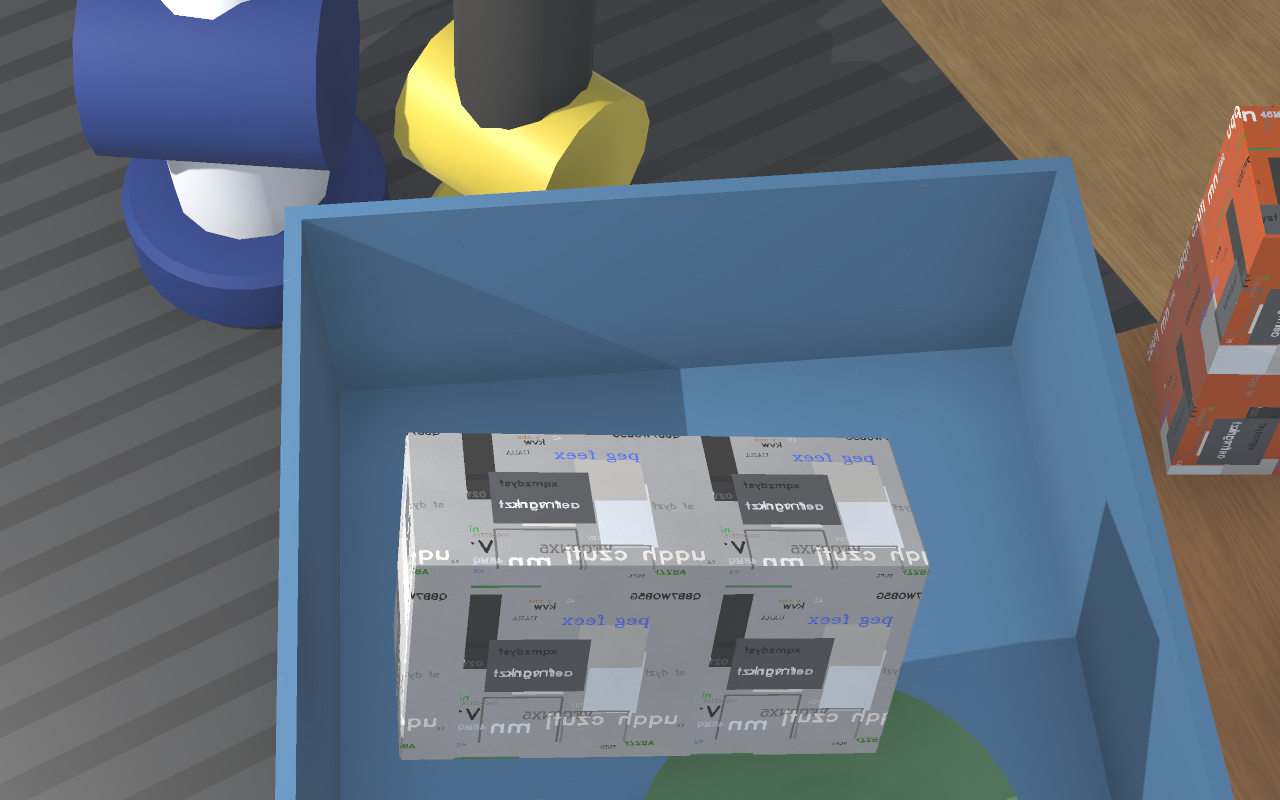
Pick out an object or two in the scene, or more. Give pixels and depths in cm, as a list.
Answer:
- box (650, 595): 66.0 cm

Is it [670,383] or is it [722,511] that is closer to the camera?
[722,511]

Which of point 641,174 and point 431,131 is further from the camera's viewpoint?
point 641,174

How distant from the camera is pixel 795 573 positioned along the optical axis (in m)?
0.662

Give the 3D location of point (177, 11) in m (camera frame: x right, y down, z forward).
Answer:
(-0.177, -0.149, 0.792)

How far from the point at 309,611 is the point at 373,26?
375mm

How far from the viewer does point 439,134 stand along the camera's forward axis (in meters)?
0.814

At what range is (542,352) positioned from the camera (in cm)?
86.3

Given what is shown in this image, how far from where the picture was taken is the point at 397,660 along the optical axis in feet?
2.348

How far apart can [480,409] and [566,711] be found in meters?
0.210

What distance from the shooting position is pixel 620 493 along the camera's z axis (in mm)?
676

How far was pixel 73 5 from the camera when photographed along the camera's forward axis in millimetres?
1003

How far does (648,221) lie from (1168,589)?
24.1cm

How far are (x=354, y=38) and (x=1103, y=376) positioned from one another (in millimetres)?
339

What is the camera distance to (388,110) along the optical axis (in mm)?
966

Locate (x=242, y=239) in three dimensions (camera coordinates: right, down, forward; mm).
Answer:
(-169, -68, 880)

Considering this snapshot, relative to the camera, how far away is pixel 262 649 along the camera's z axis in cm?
81.2

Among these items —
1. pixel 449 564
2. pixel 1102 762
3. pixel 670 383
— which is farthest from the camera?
pixel 670 383
